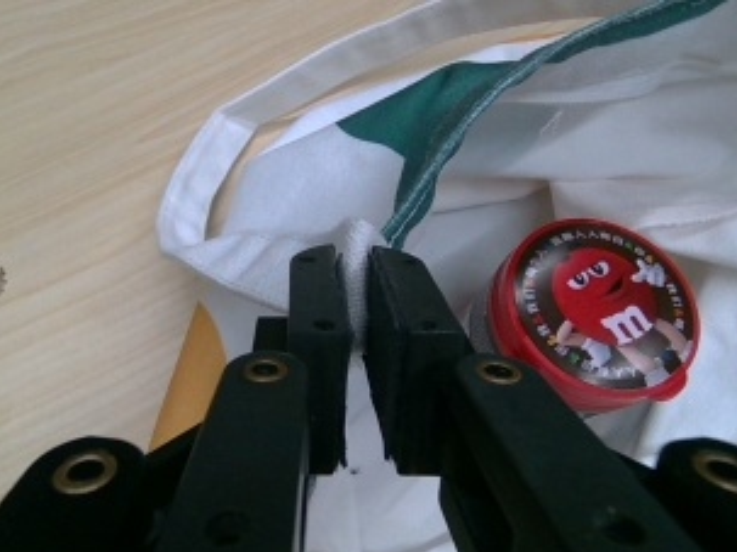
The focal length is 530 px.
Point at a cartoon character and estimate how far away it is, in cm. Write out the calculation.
Position in the image: (599, 285)
Opposite edges: (556, 299), (679, 331)
Apparent size = √((679 − 556)² + (331 − 299)²) = 127 px
True size ≈ 4.0 cm
Distance = focal length × true size / apparent size = 530 × 4.0 / 127 = 16.7 cm
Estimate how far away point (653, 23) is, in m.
0.150
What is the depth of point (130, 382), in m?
0.230
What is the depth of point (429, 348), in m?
0.081
